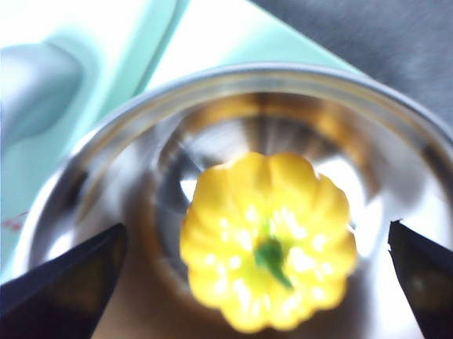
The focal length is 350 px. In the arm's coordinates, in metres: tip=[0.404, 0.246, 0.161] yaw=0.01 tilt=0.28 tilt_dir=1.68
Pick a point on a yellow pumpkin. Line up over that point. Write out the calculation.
Yellow pumpkin: pixel (266, 237)
Going straight down, the gripper lands at: (260, 221)
Error right in the image ≈ 0.003 m
Error up in the image ≈ -0.007 m
Image right, in the arm's axes = (cos(yaw), sin(yaw)) = (cos(0.01), sin(0.01)) = (1.000, 0.010)
Image up, in the arm's axes = (-sin(yaw), cos(yaw)) = (-0.010, 1.000)
Move = error right × image right + error up × image up = 0.003 × (1.000, 0.010) + (-0.007) × (-0.010, 1.000) = (0.003, -0.007) m
Goal = tip + move = (0.404, 0.246) + (0.003, -0.007) = (0.407, 0.239) m
Length of the move = √(0.003² + (-0.007)²) = 0.008 m
Lined up to begin with (within 0.02 m)? 0.008 < 0.02, so yes
